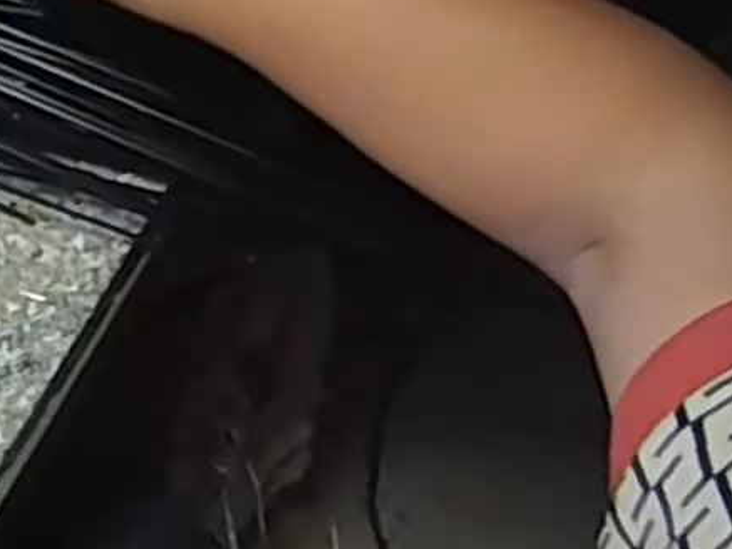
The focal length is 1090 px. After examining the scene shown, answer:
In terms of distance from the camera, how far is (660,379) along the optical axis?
30.5 centimetres

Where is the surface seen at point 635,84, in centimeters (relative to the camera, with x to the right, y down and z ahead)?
(7.5, -5.5, 35.1)

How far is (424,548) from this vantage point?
1301 mm

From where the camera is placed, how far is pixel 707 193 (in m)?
0.339

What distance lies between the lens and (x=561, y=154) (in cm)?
35.3

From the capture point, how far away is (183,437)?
3.154 feet

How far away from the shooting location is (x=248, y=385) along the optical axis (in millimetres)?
988

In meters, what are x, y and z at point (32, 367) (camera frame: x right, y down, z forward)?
(-0.140, 0.039, 0.443)

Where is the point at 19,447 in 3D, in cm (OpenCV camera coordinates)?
(-14.1, 7.1, 42.7)

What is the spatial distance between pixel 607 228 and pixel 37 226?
25.2 centimetres

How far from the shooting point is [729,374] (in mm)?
293

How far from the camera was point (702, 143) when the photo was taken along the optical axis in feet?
1.129

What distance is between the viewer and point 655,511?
0.302 metres
